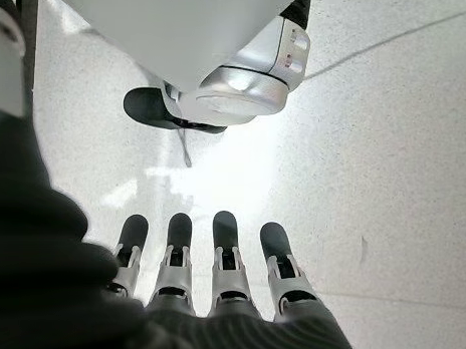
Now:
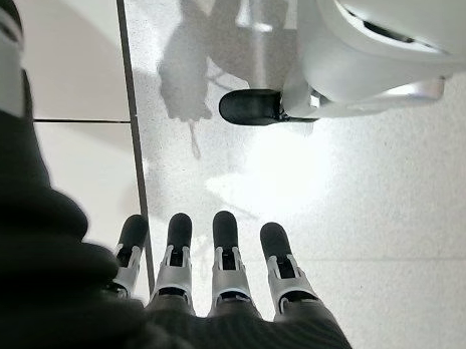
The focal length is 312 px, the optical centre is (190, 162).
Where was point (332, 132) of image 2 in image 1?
[233, 150]
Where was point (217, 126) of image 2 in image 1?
[119, 120]
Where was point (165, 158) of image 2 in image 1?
[57, 145]
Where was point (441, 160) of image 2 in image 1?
[327, 195]
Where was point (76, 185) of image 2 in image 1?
out of view
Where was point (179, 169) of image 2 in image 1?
[71, 159]
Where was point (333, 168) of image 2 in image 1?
[229, 186]
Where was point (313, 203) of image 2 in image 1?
[205, 217]
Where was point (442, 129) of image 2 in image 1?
[332, 165]
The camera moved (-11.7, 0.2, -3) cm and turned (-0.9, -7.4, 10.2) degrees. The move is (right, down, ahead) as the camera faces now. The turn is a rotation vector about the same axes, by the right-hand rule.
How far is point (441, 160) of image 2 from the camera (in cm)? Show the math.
In image 1: (327, 195)
Lens distortion: too large to triangulate
Estimated depth ≈ 57.0 cm
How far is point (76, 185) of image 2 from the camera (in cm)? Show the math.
In image 1: out of view, so can't triangulate
Estimated depth ≈ 36.2 cm
